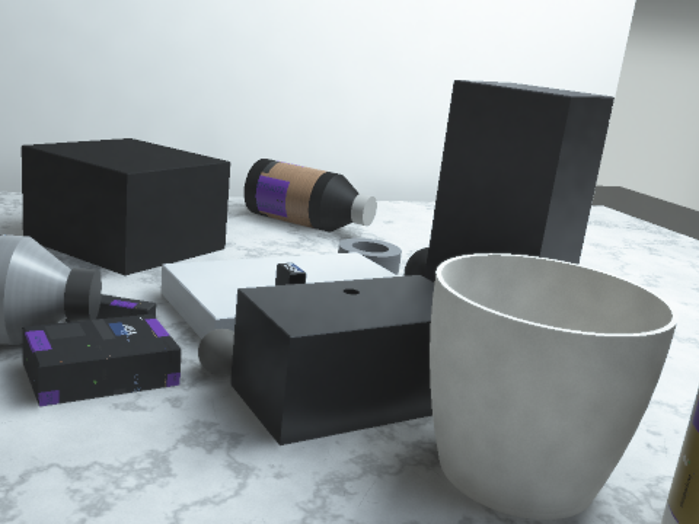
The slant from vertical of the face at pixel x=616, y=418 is 7 degrees.
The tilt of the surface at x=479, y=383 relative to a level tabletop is 83 degrees.
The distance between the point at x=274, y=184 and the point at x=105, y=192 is 216 millimetres.
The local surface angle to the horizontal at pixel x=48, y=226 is 90 degrees.
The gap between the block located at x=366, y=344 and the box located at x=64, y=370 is 27 millimetres.
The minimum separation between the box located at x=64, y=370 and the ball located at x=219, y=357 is 13 millimetres.
